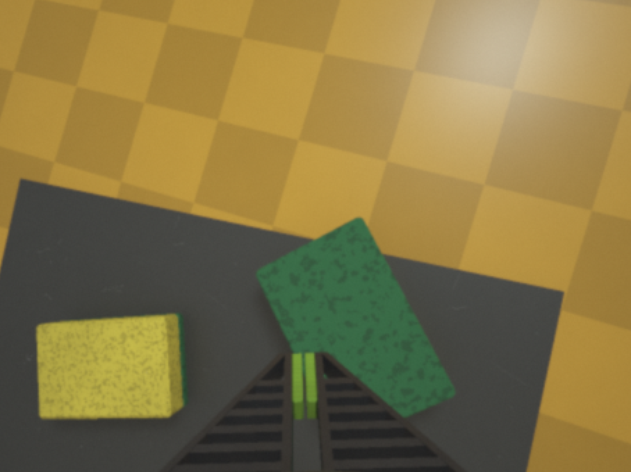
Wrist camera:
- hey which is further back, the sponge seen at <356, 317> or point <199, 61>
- Point <199, 61> is farther.
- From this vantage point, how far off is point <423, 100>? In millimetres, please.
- Point <423, 100> sits about 248 millimetres away.
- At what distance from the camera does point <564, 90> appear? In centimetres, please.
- I'd estimate 23.6 centimetres.
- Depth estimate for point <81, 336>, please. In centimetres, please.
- Around 24.4 centimetres.
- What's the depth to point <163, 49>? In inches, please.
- Its depth is about 11.0 inches.
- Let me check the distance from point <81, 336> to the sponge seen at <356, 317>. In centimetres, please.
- I get 16.3 centimetres.
